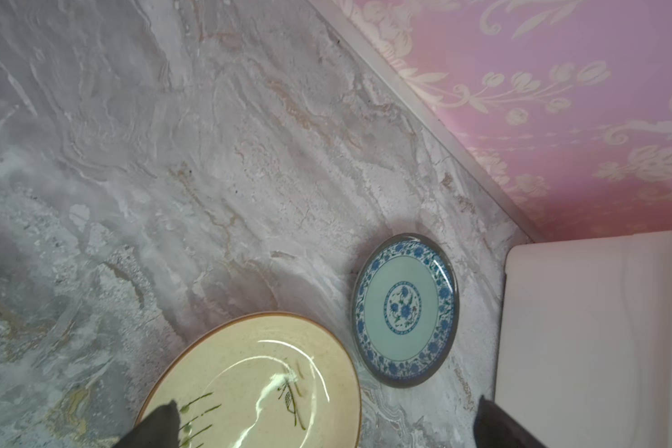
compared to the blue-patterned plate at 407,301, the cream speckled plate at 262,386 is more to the left in this shot.
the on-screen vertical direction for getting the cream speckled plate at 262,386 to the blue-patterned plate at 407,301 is up
